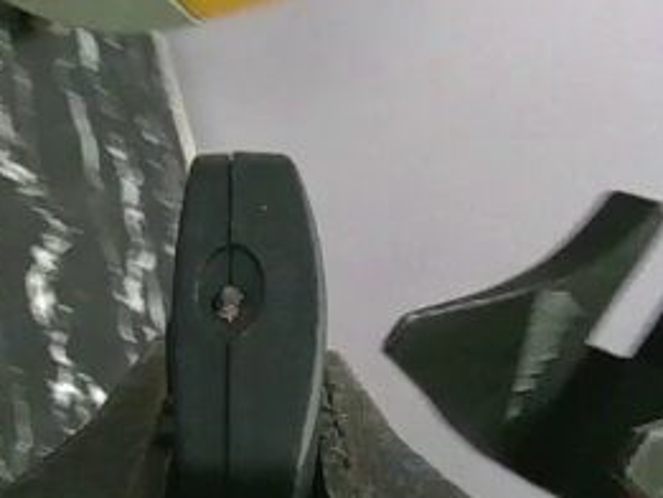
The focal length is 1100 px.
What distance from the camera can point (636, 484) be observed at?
0.24 meters

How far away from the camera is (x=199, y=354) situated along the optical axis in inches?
3.79

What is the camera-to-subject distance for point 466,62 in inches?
32.17

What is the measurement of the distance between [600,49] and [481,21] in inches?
3.46

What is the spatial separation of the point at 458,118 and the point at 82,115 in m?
0.29

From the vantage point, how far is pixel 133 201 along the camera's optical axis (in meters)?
0.71

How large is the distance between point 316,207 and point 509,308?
0.54 m

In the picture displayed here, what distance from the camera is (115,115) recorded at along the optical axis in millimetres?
711

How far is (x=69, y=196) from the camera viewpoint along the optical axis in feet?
2.07

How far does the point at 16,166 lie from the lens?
0.58 meters

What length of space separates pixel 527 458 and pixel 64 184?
37.4 centimetres

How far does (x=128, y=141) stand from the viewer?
724 mm

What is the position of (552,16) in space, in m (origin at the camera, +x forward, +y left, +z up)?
(0.796, -0.157, 0.167)

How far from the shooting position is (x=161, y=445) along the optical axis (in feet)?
0.34

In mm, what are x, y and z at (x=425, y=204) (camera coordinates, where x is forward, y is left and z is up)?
(840, -70, 34)

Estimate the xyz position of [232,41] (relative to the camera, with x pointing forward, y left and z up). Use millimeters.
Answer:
(867, 80, 164)

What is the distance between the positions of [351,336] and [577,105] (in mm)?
246
